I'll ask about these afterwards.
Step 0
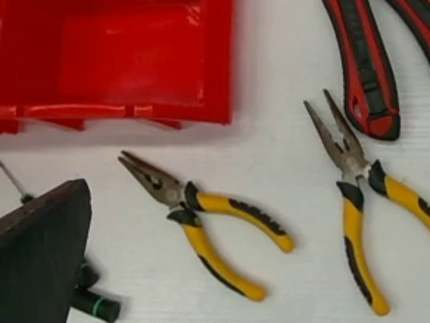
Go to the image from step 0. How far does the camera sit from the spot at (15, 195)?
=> 20.4in
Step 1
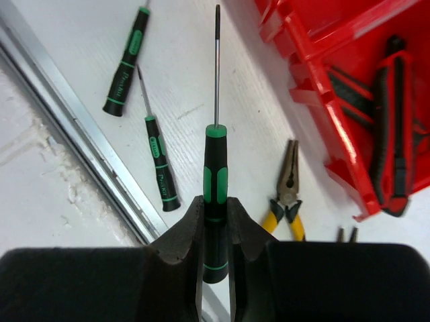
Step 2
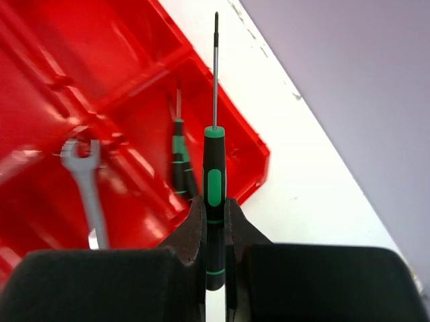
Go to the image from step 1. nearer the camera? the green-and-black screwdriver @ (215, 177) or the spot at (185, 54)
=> The green-and-black screwdriver @ (215, 177)
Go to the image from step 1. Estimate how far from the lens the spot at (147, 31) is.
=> 9.3in
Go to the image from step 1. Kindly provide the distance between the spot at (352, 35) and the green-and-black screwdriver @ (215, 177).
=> 5.1in
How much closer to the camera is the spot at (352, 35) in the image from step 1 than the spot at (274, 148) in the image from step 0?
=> 10.8in
